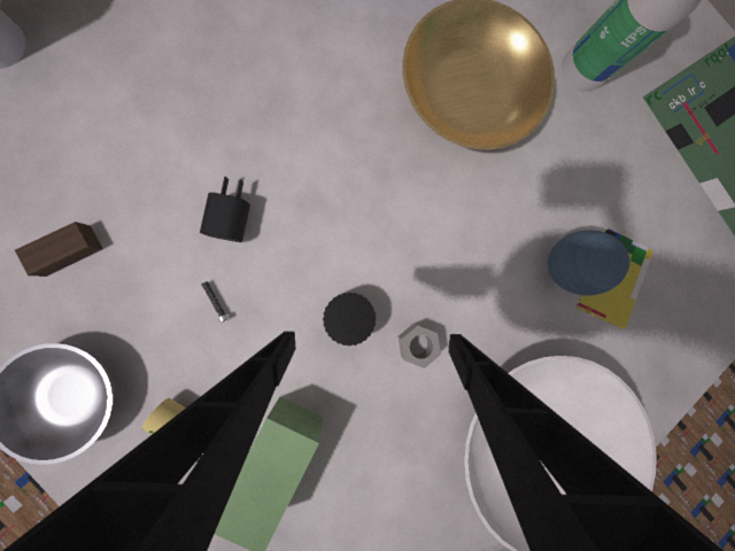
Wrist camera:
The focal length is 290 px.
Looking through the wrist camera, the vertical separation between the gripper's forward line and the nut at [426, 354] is 75mm down.
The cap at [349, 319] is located 106mm from the end effector's fingertips.
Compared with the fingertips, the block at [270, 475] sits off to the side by 73mm to the left.
